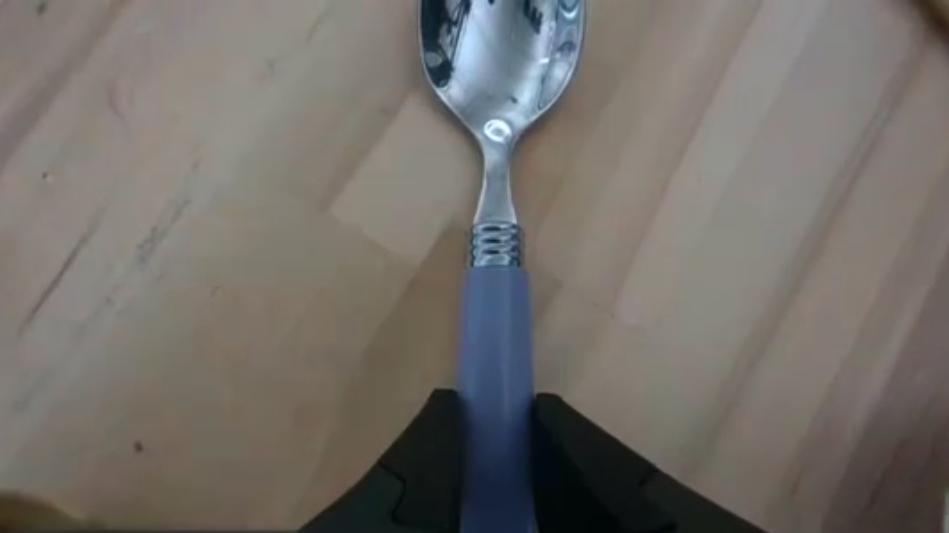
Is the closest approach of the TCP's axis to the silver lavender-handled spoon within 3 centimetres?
No.
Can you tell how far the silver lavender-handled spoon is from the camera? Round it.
About 10 centimetres.
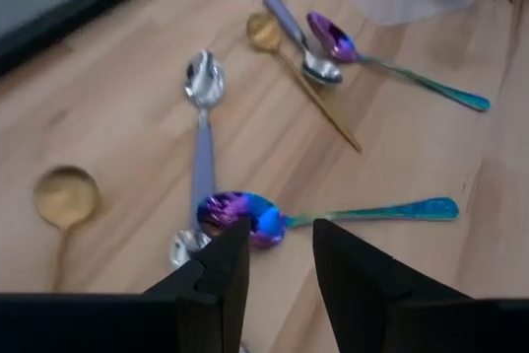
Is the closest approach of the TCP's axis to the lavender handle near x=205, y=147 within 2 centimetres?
No.
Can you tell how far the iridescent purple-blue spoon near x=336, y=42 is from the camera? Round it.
About 31 centimetres.
